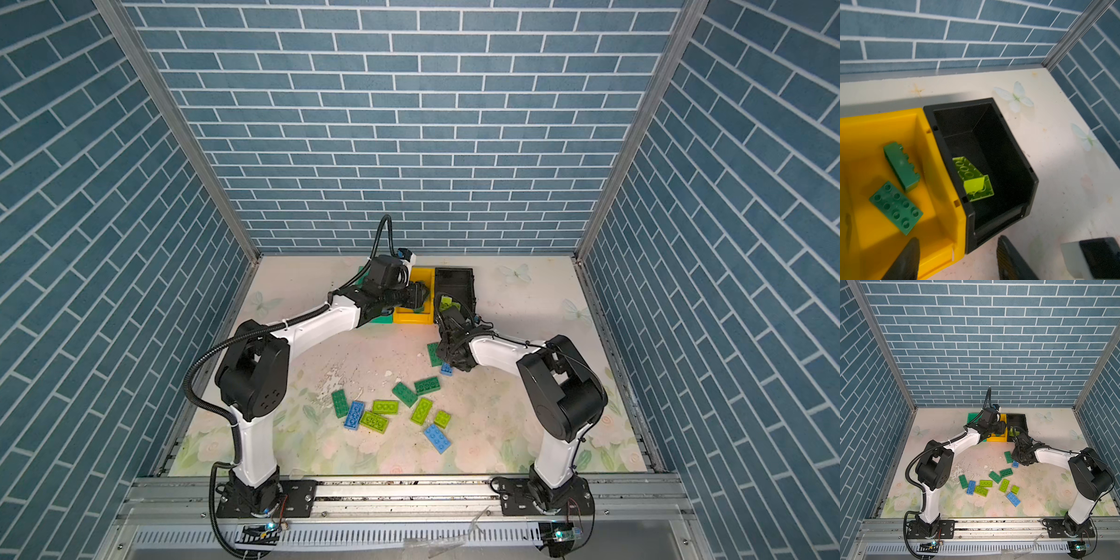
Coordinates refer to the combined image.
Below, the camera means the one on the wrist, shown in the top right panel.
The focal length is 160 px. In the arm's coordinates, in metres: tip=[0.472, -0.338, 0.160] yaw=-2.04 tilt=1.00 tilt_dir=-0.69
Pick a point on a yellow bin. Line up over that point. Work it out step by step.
Yellow bin: at (841, 157)
Going straight down, the gripper lands at: (921, 244)
Offset right in the image ≈ -0.115 m
Offset up in the image ≈ 0.093 m
Image right, in the arm's axes = (cos(yaw), sin(yaw)) = (cos(-2.04), sin(-2.04)) = (-0.452, -0.892)
Image up, in the arm's axes = (-sin(yaw), cos(yaw)) = (0.892, -0.452)
Move = offset right * image right + offset up * image up = -0.115 * (-0.452, -0.892) + 0.093 * (0.892, -0.452) = (0.135, 0.061) m
New position = tip + move = (0.472, -0.338) + (0.135, 0.061) = (0.607, -0.277) m
Distance to move = sqrt(0.135^2 + 0.061^2) = 0.148 m
Lined up already (within 0.02 m)? 0.148 >= 0.02, so no
